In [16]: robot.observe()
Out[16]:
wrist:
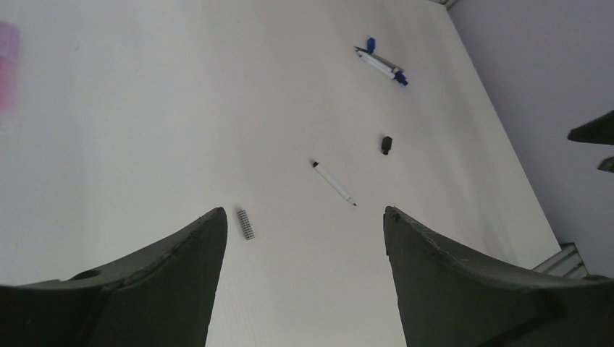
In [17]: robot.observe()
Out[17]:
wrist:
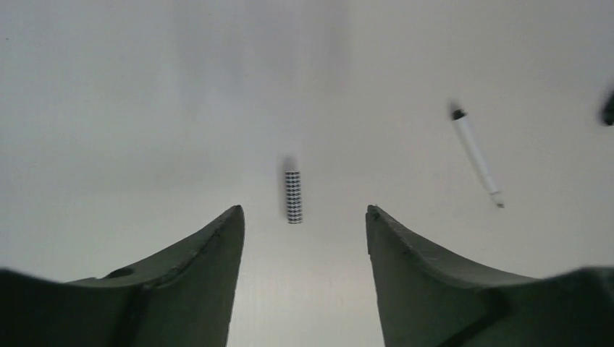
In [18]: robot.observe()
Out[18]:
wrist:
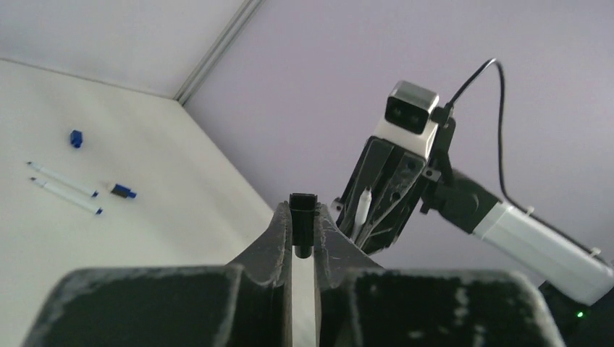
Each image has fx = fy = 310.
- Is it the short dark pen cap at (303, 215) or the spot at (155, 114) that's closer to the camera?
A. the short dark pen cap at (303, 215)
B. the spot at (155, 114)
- A
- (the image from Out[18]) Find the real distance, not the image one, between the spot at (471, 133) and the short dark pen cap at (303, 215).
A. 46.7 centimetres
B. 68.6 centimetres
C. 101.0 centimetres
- B
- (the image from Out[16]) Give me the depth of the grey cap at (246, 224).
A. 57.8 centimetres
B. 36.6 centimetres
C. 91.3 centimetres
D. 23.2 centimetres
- B
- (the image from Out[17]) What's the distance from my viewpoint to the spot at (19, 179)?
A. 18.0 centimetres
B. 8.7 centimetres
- A
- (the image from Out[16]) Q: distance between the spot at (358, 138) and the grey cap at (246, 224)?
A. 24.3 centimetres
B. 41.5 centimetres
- A
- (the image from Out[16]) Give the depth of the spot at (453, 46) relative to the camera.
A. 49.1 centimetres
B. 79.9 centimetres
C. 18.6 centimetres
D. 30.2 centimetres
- B
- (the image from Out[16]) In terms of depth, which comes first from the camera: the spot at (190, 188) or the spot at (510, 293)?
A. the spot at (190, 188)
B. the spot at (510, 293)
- B
